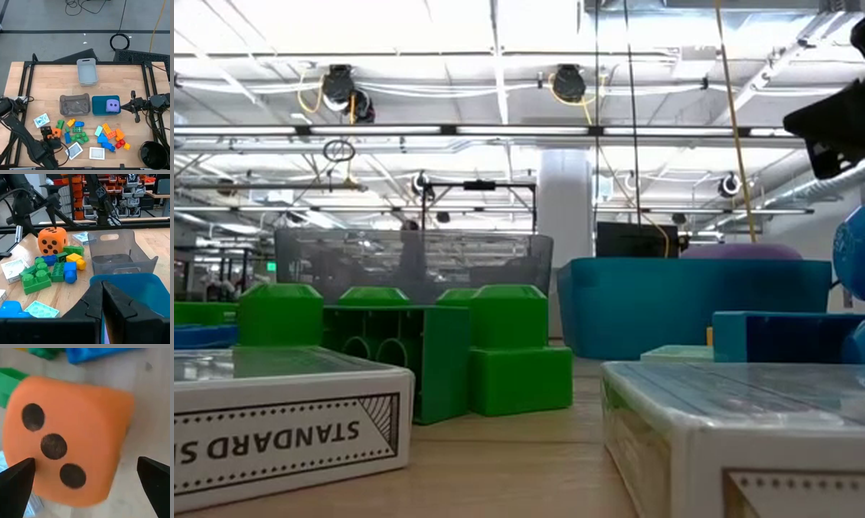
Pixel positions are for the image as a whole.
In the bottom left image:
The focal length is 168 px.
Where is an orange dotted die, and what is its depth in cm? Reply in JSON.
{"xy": [67, 437], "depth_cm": 10.3}
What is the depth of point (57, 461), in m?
0.111
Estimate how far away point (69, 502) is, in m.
0.117
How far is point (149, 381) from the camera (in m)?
0.143
